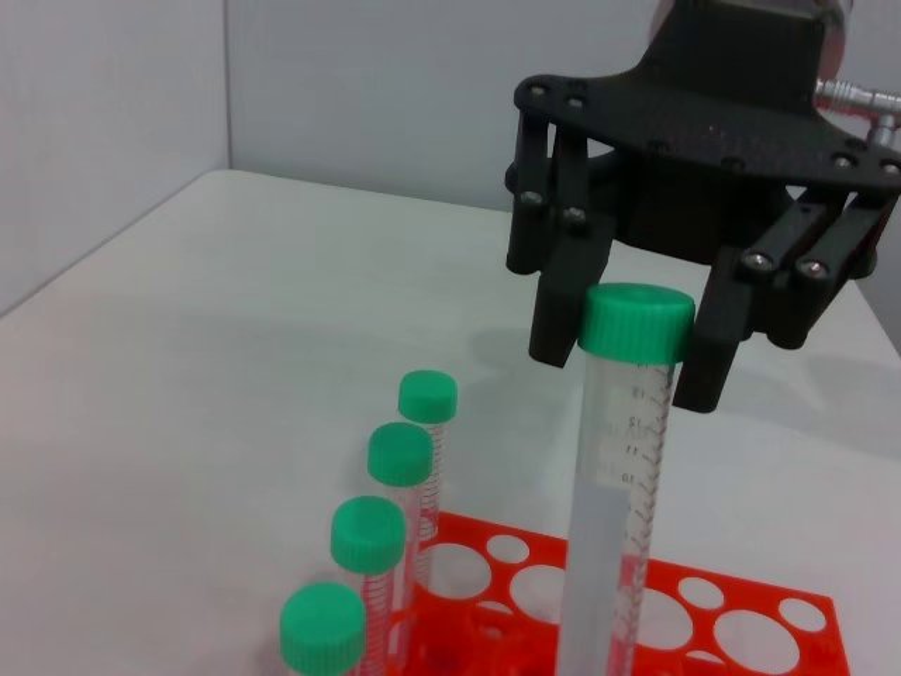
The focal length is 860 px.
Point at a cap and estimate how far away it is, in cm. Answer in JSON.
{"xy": [324, 618], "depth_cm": 20.1}
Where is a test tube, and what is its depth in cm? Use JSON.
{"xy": [637, 324], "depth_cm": 18.8}
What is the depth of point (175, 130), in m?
0.70
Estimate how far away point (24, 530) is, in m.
0.37
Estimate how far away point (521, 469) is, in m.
0.44
